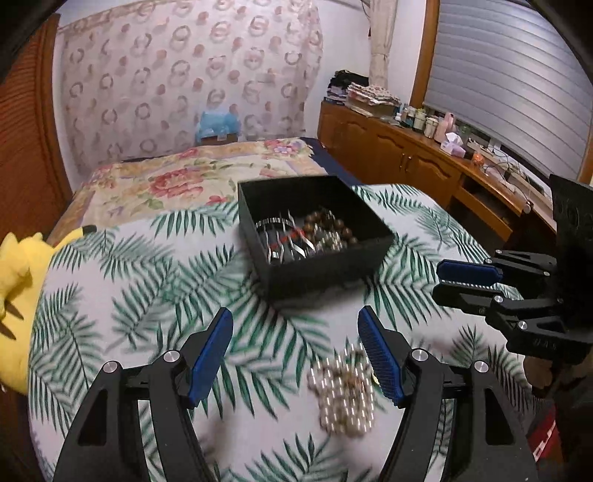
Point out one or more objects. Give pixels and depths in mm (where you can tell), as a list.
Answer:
- wooden cabinet [389,148]: 1354 mm
- pearl bracelet [344,396]
- palm-leaf cover [130,296]: 184 mm
- yellow plush toy [19,267]
- patterned curtain [178,81]: 1251 mm
- black box [315,237]: 252 mm

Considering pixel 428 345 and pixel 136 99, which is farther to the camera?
pixel 136 99

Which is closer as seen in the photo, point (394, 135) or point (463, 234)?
point (463, 234)

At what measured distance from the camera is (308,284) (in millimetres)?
204

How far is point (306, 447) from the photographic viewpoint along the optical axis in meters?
0.119

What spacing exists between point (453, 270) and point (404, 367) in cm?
12.6

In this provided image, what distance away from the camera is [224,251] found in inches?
9.61

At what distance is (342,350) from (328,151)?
2.137 meters

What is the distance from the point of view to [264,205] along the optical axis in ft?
0.878

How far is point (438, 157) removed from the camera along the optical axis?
104.3 centimetres

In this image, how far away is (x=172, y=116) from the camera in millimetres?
1432

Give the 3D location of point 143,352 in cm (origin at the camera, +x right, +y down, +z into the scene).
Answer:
(-13.2, 8.6, 15.0)

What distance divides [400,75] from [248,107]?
4.518ft

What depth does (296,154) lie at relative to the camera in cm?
122.6

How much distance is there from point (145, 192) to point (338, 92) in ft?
5.940

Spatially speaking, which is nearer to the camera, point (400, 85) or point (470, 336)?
point (470, 336)

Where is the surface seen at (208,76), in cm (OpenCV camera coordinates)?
(-71.7, -142.3, 134.2)

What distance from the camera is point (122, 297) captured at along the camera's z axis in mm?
181
